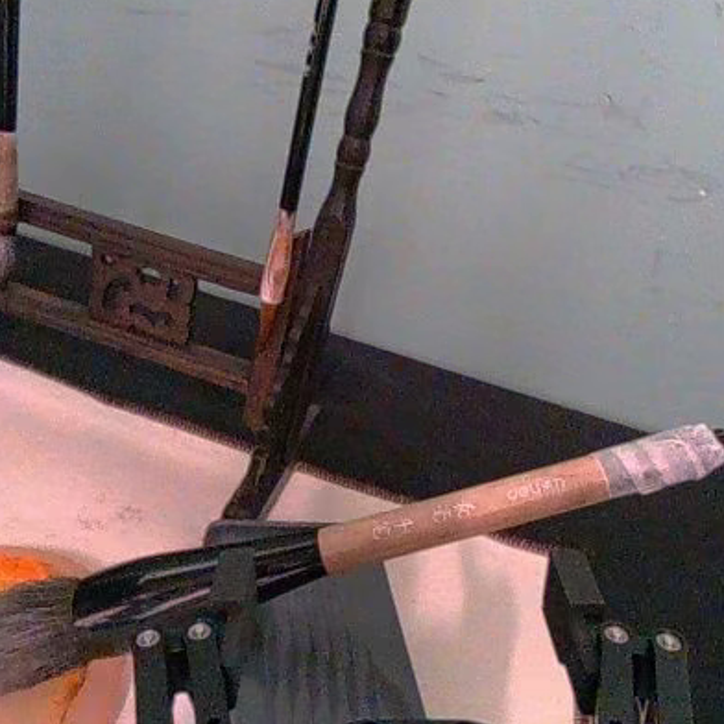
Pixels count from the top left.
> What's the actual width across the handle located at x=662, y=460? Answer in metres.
0.013 m.
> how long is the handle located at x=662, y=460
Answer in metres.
0.113 m.
